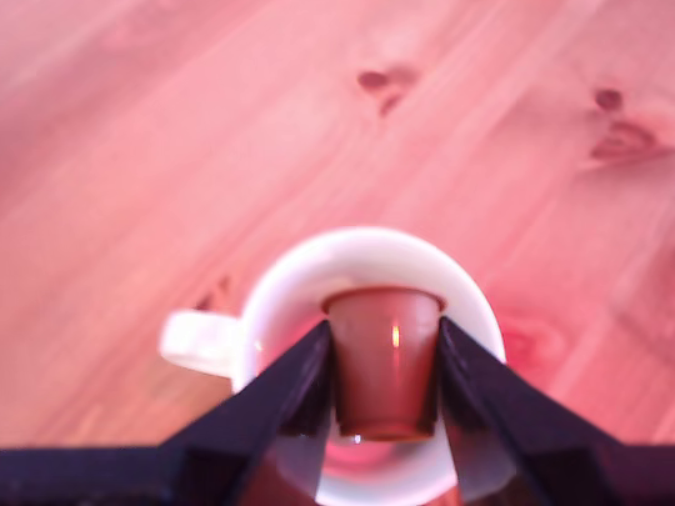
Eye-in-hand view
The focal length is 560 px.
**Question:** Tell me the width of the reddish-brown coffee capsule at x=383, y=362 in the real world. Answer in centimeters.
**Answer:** 2

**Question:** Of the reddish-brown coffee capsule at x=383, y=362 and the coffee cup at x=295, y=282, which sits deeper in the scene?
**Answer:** coffee cup

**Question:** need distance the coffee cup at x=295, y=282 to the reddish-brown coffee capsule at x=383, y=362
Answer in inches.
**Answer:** 3

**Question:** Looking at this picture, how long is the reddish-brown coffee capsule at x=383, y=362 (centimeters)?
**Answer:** 3

